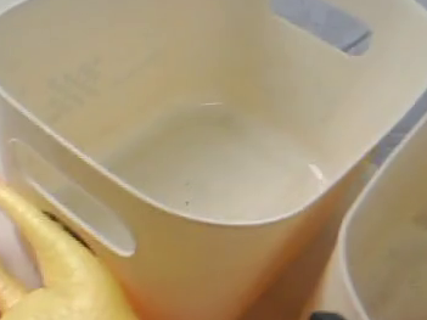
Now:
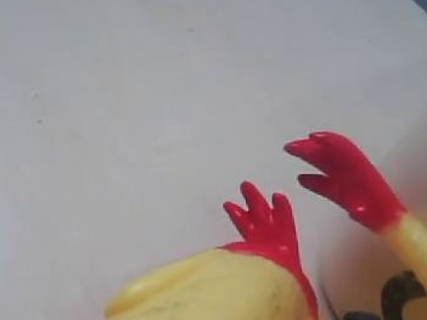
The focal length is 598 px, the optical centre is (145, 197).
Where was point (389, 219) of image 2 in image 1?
out of view
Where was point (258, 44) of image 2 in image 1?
out of view
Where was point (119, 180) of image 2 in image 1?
out of view
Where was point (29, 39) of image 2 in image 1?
out of view
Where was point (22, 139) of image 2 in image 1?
out of view
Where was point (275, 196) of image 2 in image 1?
out of view
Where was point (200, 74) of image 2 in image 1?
out of view
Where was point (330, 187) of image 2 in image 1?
out of view
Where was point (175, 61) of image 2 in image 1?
out of view
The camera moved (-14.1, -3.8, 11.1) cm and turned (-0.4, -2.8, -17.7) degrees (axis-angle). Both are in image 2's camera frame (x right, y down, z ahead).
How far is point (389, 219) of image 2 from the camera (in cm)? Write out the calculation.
In image 1: out of view, so can't triangulate
Depth: about 19.9 cm
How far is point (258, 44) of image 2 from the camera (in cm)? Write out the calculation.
In image 1: out of view, so can't triangulate
Depth: about 36.8 cm
